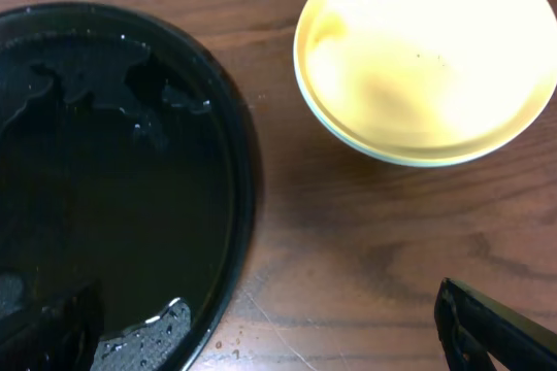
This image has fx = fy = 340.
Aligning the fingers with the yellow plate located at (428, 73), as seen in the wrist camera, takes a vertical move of 4.2 centimetres up.
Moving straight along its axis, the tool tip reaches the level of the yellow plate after 19.8 centimetres.
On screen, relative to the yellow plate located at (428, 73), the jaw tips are lower.
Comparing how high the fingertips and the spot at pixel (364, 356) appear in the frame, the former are higher.
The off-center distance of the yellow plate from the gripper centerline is 12.4 centimetres right.
